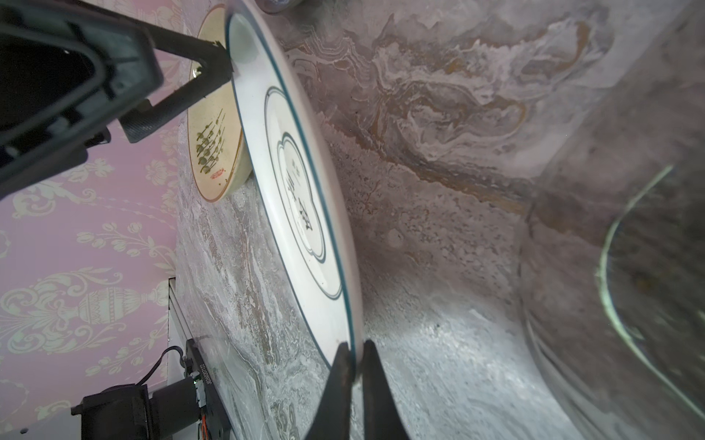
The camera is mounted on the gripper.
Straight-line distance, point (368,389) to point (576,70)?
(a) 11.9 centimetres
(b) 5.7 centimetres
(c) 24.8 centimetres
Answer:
(a)
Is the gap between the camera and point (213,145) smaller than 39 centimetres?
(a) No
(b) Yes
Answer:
(b)
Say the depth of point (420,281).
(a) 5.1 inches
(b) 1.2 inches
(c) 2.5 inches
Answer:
(a)
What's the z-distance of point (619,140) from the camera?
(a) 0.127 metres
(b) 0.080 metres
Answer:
(b)
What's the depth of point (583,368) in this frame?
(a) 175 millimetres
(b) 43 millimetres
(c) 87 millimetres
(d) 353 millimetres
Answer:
(c)
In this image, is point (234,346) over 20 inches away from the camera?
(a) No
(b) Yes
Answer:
(a)
